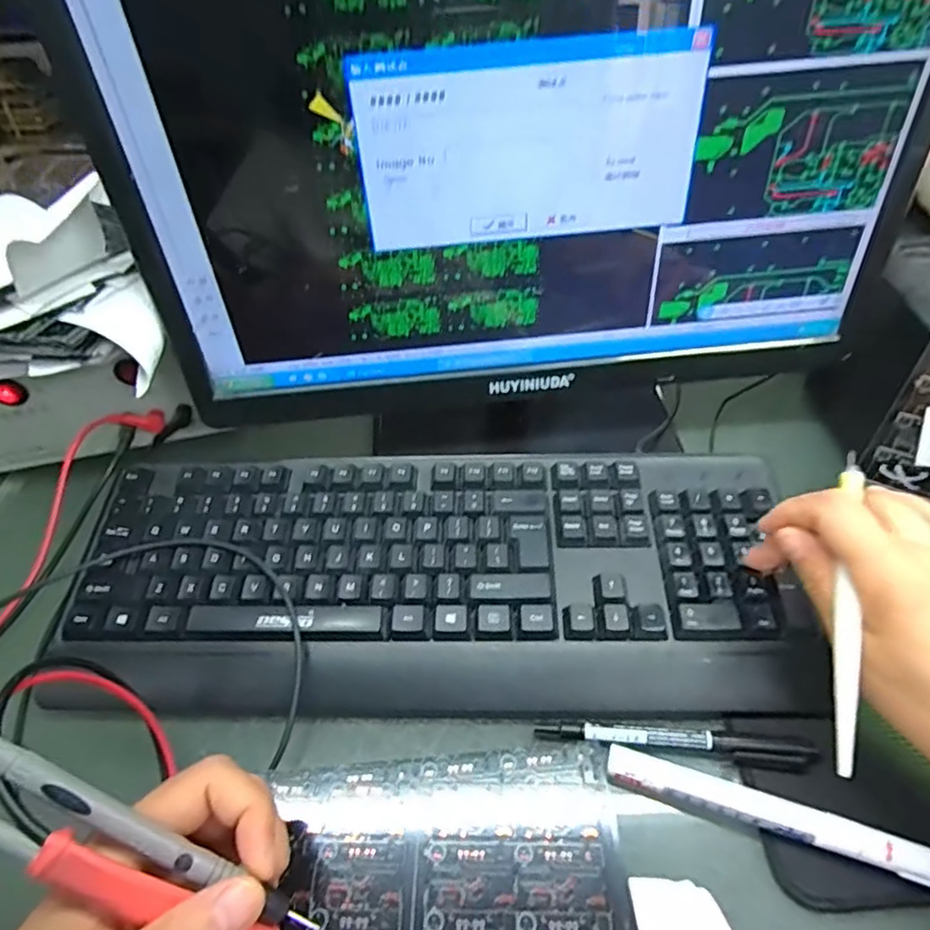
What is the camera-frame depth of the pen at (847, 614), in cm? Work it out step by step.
Edges: (851, 451), (843, 778)
Real size across the view ≈ 14.2 cm
Size in pixels = √((851 − 843)² + (778 − 451)²) = 327 px
Focal length ≈ 610 px
Depth = focal length × real size / size in pixels = 610 × 14.2 / 327 = 26.5 cm
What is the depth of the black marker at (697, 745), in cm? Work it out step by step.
Edges: (535, 728), (818, 758)
Real size across the view ≈ 14.7 cm
Size in pixels = √((818 − 535)² + (758 − 728)²) = 285 px
Depth = focal length × real size / size in pixels = 610 × 14.7 / 285 = 31.5 cm
